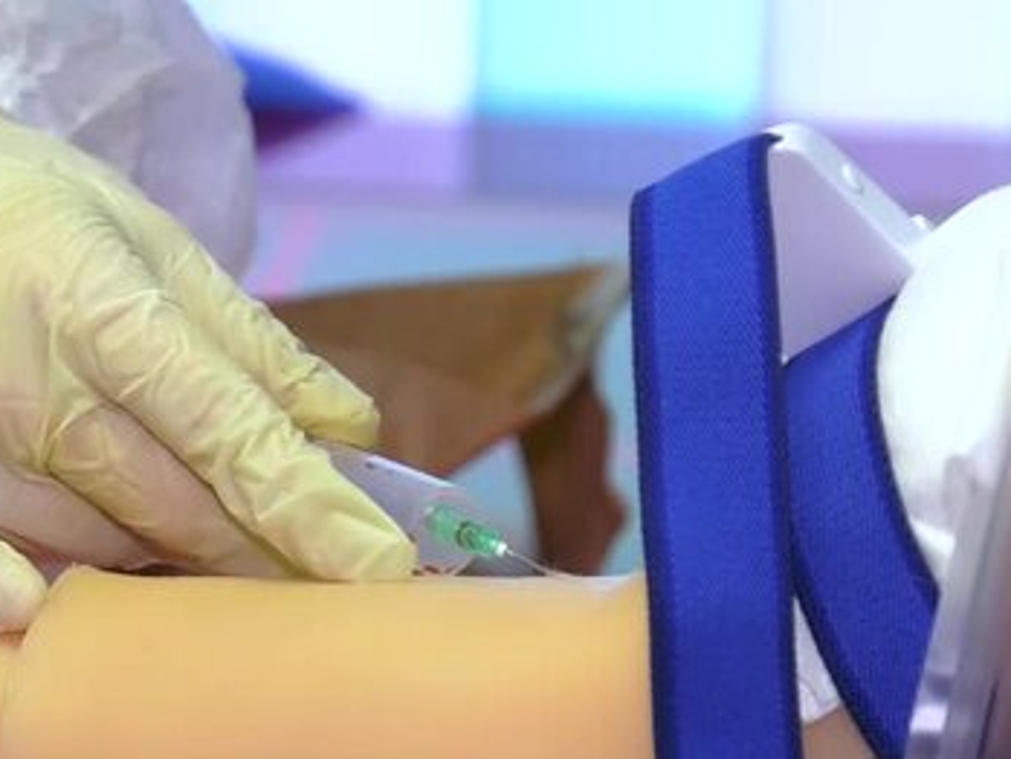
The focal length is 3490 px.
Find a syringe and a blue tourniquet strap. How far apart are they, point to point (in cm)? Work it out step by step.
Syringe: at (427, 511), depth ~ 82.4 cm
Blue tourniquet strap: at (858, 540), depth ~ 69.5 cm
Offset in the image plane ~ 8.2 cm
Depth offset = 82.4 - 69.5 = 12.9 cm
Total distance = sqrt(offset in the image plane**2 + depth offset**2) = sqrt(8.2**2 + 12.9**2) = 15.3 cm
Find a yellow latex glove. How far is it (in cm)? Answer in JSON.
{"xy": [36, 369], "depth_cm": 80.0}
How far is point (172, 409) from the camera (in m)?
0.784
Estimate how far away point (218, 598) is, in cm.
75.3
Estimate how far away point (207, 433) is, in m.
0.785
